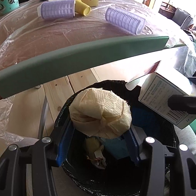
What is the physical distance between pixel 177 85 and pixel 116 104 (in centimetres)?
7.3

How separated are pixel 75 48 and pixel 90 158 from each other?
27.5 centimetres

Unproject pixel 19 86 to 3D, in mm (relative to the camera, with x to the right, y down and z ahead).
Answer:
(-92, -12, 116)

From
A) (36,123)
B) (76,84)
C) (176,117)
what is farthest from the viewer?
(36,123)

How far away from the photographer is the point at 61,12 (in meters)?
0.176

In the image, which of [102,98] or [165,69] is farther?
[165,69]

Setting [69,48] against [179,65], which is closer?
[69,48]

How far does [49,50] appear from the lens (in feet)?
0.466

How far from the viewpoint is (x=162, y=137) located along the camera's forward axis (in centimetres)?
22.7

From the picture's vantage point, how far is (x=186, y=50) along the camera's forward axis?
0.306 metres

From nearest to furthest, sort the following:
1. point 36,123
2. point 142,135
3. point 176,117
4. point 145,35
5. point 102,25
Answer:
point 142,135
point 176,117
point 145,35
point 102,25
point 36,123

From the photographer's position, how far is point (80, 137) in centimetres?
32.6

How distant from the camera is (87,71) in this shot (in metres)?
0.566

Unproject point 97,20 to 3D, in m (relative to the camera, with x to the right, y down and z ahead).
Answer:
(-0.001, -0.153, 0.198)

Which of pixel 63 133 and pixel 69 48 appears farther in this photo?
pixel 69 48

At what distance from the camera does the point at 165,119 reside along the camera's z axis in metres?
0.224

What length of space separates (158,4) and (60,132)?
2.064 m

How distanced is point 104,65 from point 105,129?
3.870 ft

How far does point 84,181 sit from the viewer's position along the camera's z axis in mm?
161

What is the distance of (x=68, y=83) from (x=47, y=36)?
1.199ft

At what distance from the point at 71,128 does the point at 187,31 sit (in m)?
1.094

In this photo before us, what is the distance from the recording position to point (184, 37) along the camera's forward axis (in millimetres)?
241

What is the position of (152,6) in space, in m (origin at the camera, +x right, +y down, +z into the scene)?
(0.829, -1.354, 1.227)
